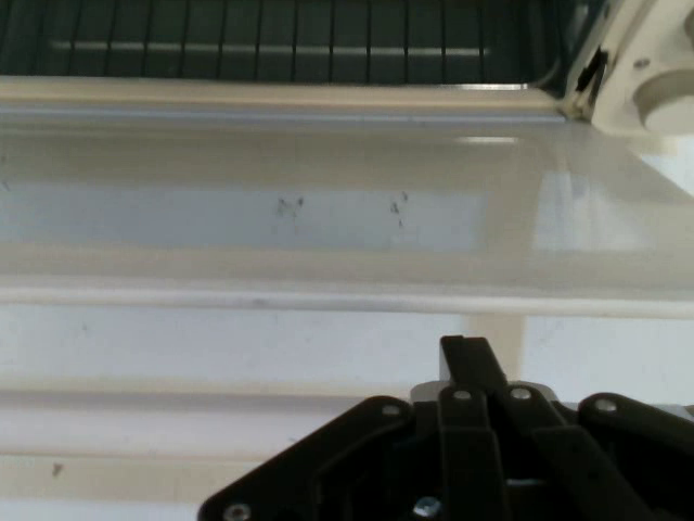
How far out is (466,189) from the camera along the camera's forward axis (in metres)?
0.43

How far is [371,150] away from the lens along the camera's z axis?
440 mm

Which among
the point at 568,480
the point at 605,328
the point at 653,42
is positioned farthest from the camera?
the point at 605,328

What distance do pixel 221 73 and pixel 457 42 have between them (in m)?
0.15

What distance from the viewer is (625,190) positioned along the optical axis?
16.77 inches

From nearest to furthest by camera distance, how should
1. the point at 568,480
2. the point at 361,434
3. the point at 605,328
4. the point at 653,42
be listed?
the point at 568,480, the point at 361,434, the point at 653,42, the point at 605,328

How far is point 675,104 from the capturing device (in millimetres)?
351

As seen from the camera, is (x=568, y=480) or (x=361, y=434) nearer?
(x=568, y=480)

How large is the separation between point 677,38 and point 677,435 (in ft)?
0.86

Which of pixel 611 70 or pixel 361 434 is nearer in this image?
pixel 361 434

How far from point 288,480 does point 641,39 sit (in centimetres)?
30.1

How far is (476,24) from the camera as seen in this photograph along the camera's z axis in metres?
0.42

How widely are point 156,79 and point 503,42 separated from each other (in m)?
0.22

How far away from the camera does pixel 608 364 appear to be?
0.39m

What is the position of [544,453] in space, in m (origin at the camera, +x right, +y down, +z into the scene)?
(0.033, 0.032, 0.110)

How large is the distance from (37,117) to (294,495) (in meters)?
0.41

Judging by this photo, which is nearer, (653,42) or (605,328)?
(653,42)

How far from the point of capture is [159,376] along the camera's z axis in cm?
39.4

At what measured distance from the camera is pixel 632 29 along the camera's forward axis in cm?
32.1

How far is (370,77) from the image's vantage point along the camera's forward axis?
414 millimetres

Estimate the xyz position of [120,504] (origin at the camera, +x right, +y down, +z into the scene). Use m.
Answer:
(-0.128, 0.138, 0.373)

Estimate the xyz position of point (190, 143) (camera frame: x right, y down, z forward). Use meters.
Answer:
(-0.107, -0.079, 0.445)

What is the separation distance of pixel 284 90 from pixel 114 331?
0.599 ft
